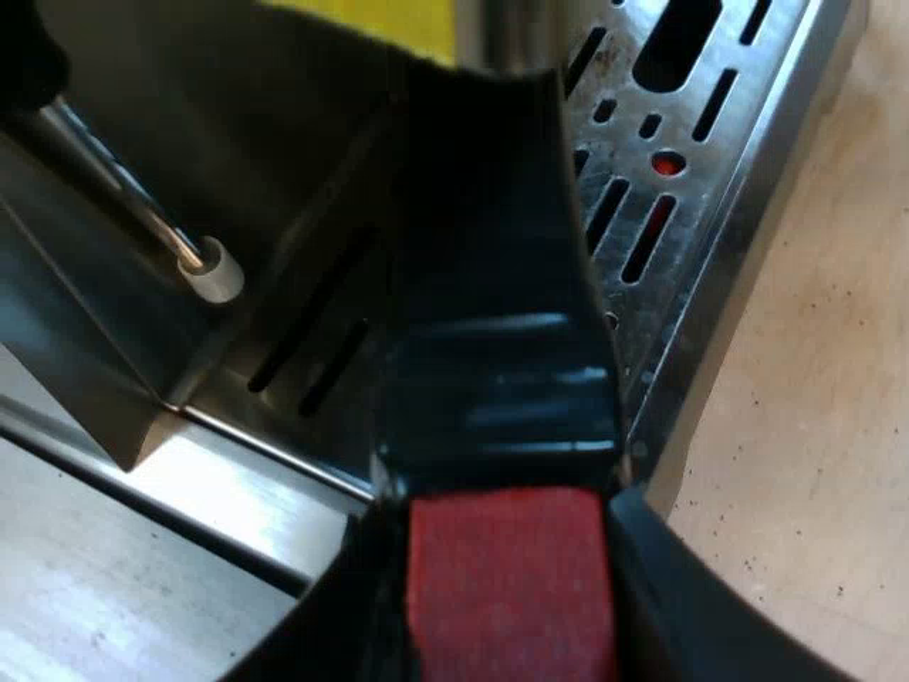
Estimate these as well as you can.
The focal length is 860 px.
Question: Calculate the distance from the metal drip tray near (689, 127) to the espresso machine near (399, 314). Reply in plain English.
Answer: The estimated distance from the espresso machine near (399, 314) to the metal drip tray near (689, 127) is 22.0 centimeters.

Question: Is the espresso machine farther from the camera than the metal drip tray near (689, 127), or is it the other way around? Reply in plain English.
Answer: For the espresso machine versus the metal drip tray near (689, 127), the deeper object is the metal drip tray.

